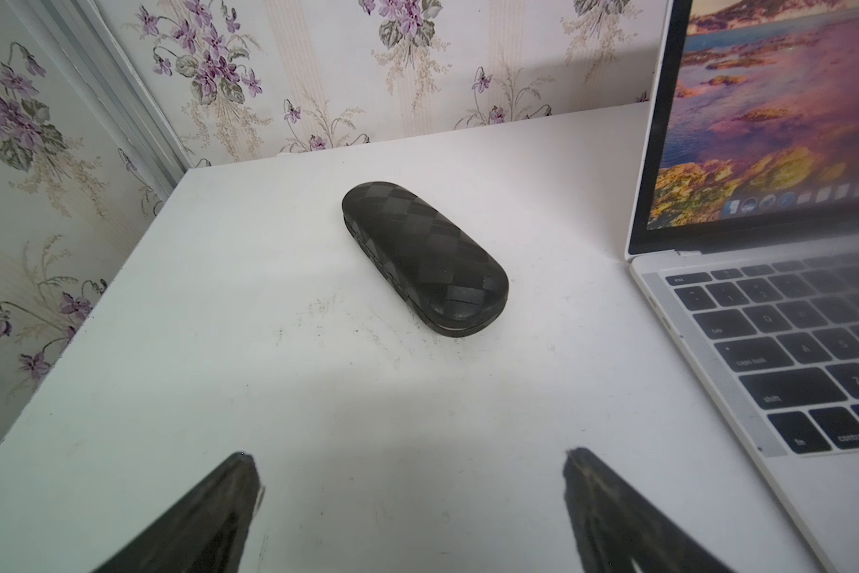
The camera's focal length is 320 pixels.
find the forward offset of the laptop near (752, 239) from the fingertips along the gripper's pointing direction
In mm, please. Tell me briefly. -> Still 142 mm.
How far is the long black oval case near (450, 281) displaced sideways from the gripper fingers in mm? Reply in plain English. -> For the long black oval case near (450, 281): 23 mm to the right.
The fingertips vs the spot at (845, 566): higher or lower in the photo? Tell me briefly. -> In the photo, the fingertips appear higher than the spot at (845, 566).
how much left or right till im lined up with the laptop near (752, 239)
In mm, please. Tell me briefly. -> Just about 229 mm to the right.
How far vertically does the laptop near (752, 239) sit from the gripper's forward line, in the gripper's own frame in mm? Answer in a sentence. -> Nudge it 14 mm up.
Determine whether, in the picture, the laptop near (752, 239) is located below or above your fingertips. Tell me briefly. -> The laptop near (752, 239) appears above the fingertips in the picture.
